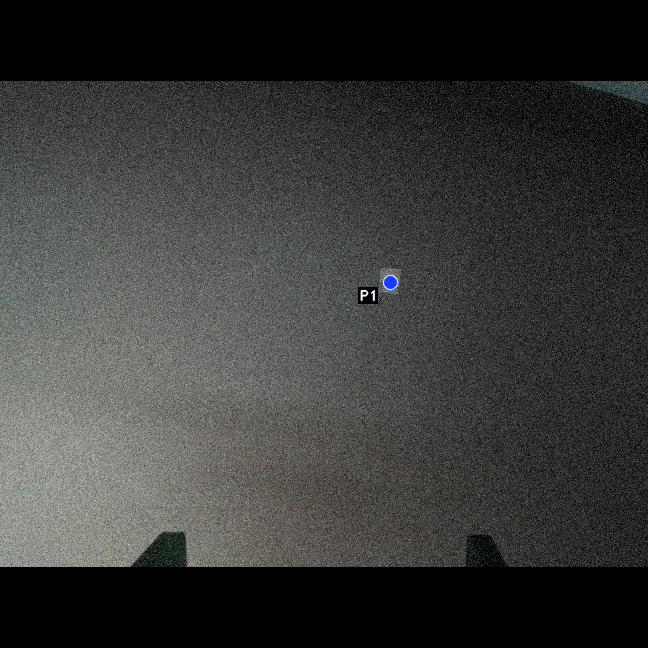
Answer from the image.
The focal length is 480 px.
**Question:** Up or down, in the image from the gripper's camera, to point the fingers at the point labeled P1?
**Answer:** up

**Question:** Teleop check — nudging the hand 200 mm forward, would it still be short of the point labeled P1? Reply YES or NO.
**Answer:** YES

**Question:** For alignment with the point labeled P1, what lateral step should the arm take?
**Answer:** right by 48 mm

